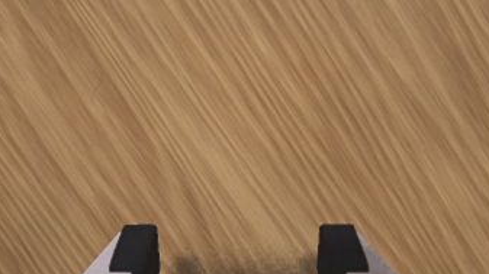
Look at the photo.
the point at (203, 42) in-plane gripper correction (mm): left 12, up 34
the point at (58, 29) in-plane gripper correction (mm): left 64, up 37
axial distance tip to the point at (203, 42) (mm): 67
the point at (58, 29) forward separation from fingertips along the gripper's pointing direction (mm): 75
